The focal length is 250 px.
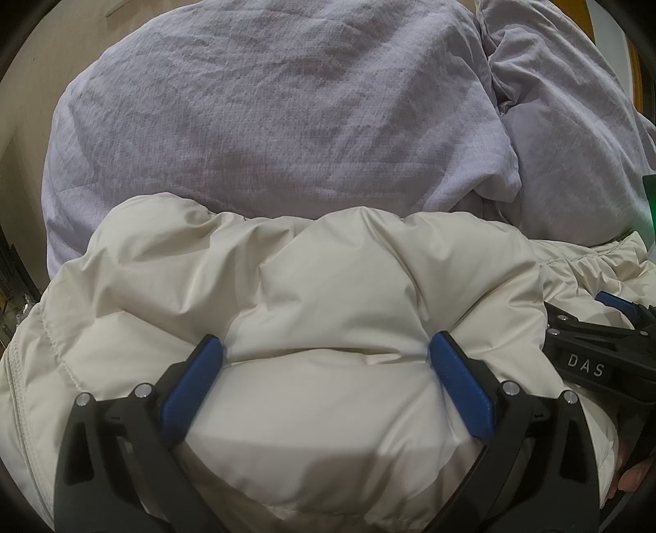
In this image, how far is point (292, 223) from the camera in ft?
0.407

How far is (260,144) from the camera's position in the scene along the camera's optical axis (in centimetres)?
14.9

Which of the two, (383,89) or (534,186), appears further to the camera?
(534,186)

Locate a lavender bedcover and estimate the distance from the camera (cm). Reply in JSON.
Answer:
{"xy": [267, 122], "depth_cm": 14.5}

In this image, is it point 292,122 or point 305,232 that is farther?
point 292,122

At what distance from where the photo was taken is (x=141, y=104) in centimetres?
12.7

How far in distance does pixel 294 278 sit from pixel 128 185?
0.173 meters

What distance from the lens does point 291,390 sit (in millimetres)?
86

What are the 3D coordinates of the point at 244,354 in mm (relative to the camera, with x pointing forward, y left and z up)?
(102, 36, -38)

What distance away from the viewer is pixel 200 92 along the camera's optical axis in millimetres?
130

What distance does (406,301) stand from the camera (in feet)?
0.340

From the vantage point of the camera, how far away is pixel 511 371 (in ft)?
0.260

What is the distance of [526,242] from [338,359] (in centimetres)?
11.9

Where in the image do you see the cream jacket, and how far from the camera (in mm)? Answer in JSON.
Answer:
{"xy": [328, 287], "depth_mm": 102}

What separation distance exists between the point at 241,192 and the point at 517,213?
24.3 cm

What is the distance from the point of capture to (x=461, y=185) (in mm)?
163

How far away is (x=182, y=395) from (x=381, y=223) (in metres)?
0.110

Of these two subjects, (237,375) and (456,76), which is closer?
(237,375)

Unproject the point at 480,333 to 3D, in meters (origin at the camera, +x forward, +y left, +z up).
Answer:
(0.099, -0.071, -0.031)
